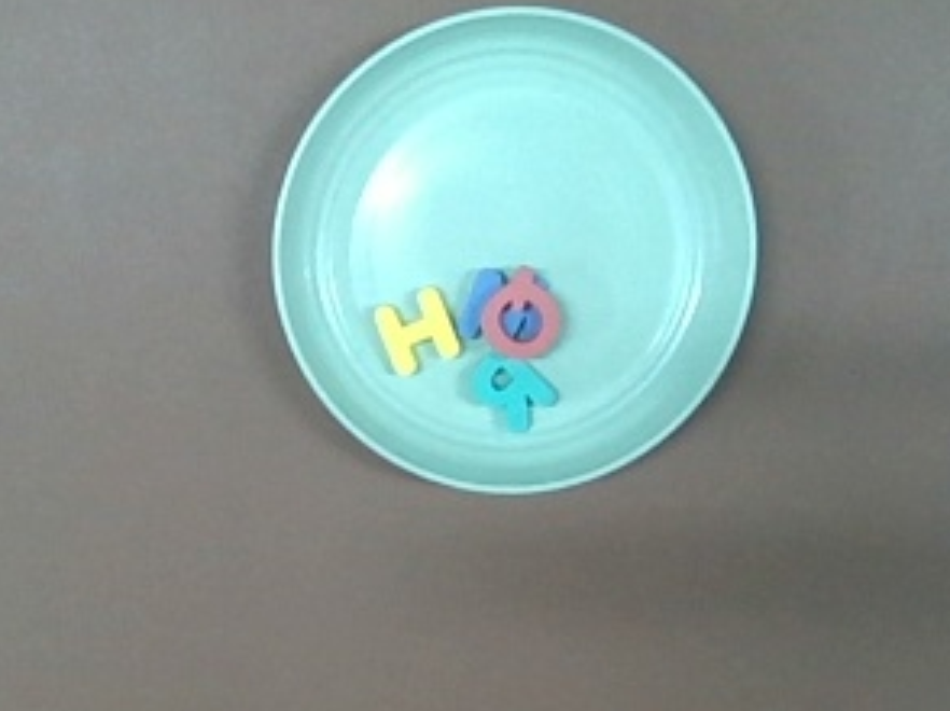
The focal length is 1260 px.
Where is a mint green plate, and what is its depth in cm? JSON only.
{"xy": [505, 137], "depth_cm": 53.2}
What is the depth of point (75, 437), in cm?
57.0
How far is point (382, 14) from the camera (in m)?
0.530
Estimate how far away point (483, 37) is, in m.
0.514
